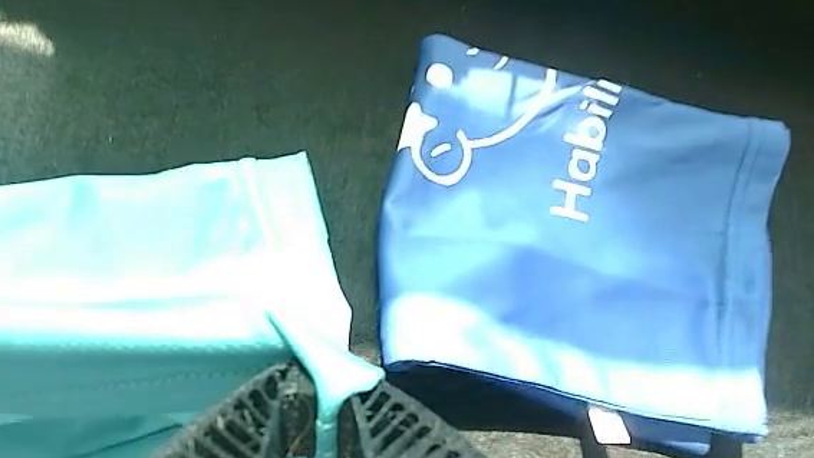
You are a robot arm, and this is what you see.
The span of the folded blue shirt from edge to edge is 18.1 centimetres.
The folded blue shirt is at a depth of 27.9 centimetres.
